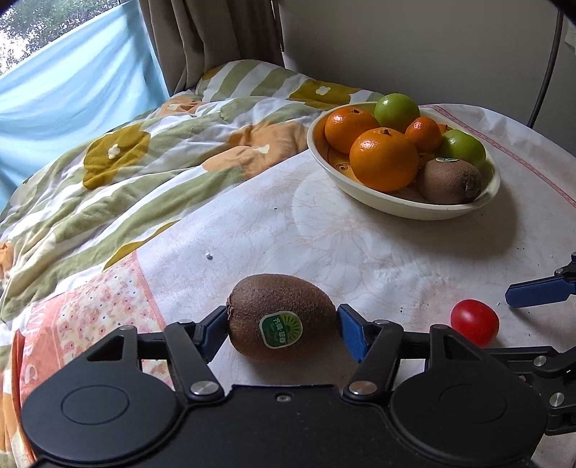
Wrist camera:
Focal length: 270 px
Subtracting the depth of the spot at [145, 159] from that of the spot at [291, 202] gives -38.8 centimeters.
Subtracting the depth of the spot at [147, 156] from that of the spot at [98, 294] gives -43.1 centimeters.
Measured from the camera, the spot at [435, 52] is 59.5 centimeters away.
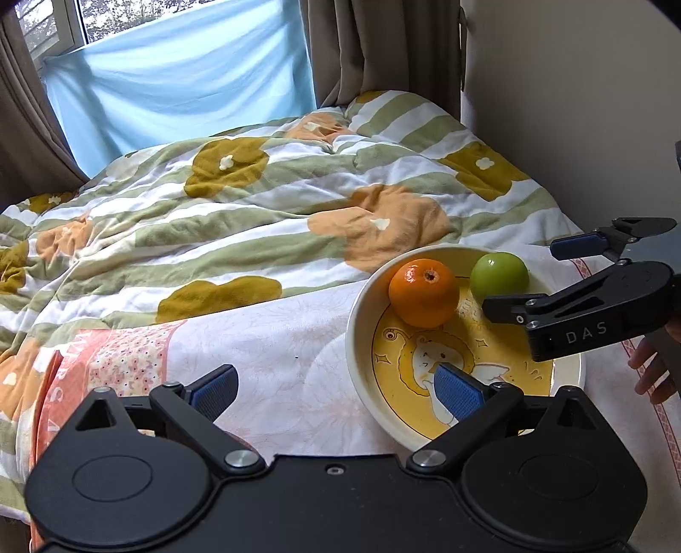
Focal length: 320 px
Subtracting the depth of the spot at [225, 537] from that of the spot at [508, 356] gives 19.8 centimeters.
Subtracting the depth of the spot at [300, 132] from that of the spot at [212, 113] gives 22.3 centimeters.
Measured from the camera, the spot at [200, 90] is 104.2 centimeters away.
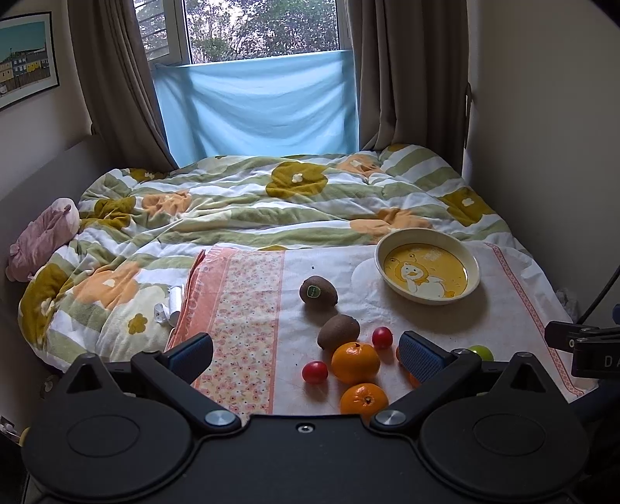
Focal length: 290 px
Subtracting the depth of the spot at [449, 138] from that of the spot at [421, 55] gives -32.0 centimeters.
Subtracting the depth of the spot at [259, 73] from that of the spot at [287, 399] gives -97.5 centimeters.
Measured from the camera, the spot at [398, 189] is 103.2 centimeters away.
